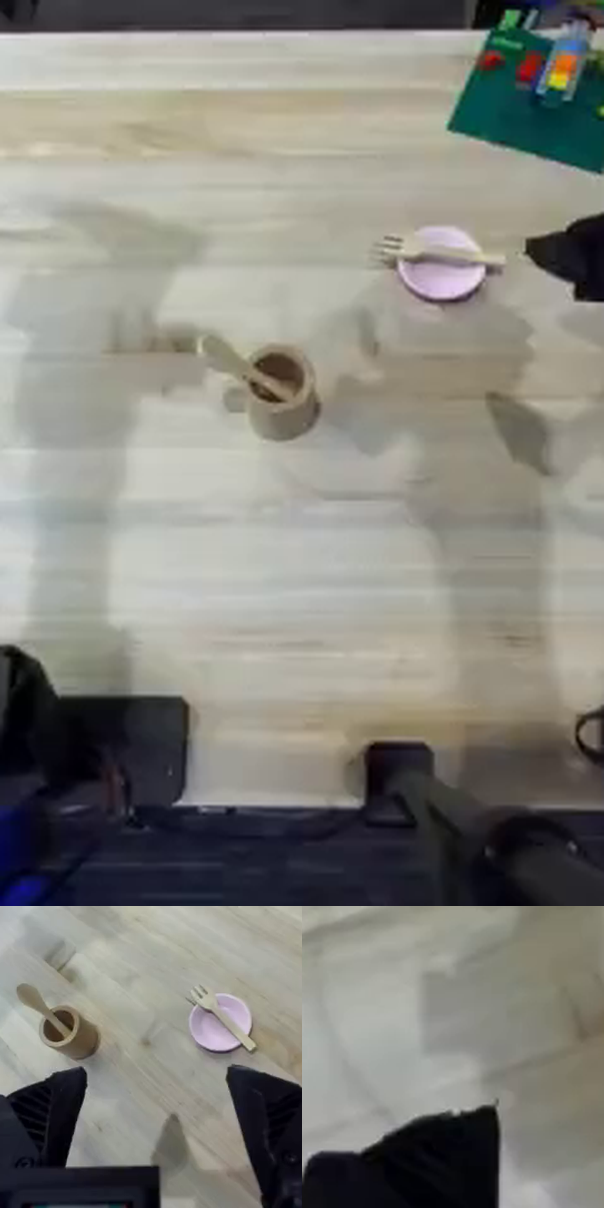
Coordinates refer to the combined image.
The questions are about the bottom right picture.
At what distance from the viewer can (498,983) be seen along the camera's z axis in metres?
0.493

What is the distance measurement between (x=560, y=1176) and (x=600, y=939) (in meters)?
0.175

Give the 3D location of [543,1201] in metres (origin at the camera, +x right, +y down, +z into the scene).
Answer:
(0.068, 0.108, 0.515)

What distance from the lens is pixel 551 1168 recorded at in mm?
511

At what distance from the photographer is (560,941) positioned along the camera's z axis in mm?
485

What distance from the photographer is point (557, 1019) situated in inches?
19.43

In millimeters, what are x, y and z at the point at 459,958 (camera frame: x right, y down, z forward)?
(5, -69, 492)

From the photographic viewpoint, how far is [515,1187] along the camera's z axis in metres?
0.514

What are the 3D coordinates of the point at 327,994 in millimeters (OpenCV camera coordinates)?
(-88, -44, 502)

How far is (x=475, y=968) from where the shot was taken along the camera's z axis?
49.2cm

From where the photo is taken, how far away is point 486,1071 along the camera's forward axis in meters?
0.503

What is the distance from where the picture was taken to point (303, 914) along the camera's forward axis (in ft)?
1.624

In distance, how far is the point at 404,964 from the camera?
495 mm
